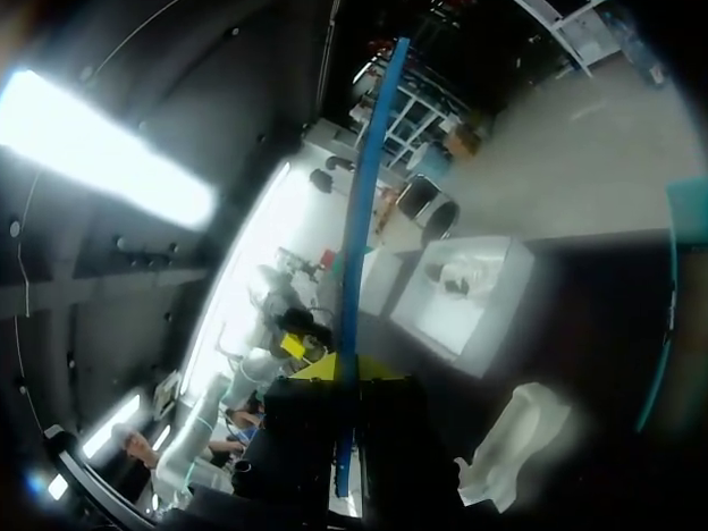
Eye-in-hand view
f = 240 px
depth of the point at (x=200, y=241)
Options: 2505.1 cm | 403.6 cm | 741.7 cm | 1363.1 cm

403.6 cm

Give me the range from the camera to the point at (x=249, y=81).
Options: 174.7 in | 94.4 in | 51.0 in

94.4 in

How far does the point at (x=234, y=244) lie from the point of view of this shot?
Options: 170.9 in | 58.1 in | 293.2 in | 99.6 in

170.9 in

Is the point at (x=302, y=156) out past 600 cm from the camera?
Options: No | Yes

No

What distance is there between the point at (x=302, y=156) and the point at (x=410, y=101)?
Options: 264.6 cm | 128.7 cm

264.6 cm

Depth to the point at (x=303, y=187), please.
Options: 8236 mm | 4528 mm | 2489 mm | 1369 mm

4528 mm

